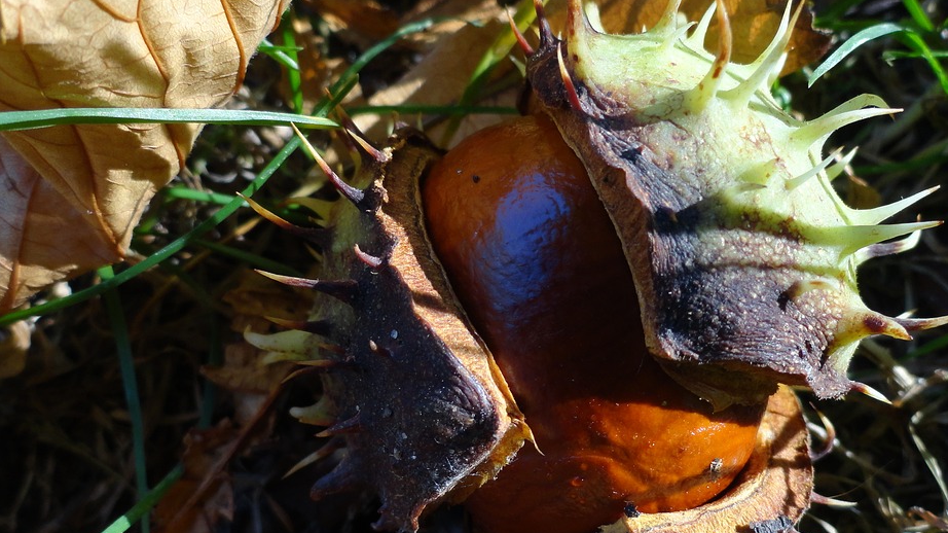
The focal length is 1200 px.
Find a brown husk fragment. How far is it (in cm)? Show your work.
Location: (403, 357)
Edge pixels: (395, 135), (415, 527)
Size in pixels = √((415 − 395)² + (527 − 135)²) = 393 px
Actual size ≈ 3.3 cm
Depth = focal length × actual size ÷ size in pixels = 1200 × 3.3 ÷ 393 = 10.1 cm
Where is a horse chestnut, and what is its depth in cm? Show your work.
Location: (596, 320)
Edge pixels: (402, 525), (860, 99)
Size in pixels = √((860 − 402)² + (525 − 99)²) = 625 px
Actual size ≈ 5.2 cm
Depth = focal length × actual size ÷ size in pixels = 1200 × 5.2 ÷ 625 = 10.0 cm
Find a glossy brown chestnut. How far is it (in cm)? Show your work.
Location: (569, 348)
Edge pixels: (478, 134), (641, 509)
Size in pixels = √((641 − 478)² + (509 − 134)²) = 409 px
Actual size ≈ 3.4 cm
Depth = focal length × actual size ÷ size in pixels = 1200 × 3.4 ÷ 409 = 10.0 cm
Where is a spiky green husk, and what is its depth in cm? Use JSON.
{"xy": [722, 201], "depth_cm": 9.3}
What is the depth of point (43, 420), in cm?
13.4
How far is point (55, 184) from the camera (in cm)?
11.2
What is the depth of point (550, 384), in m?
0.099
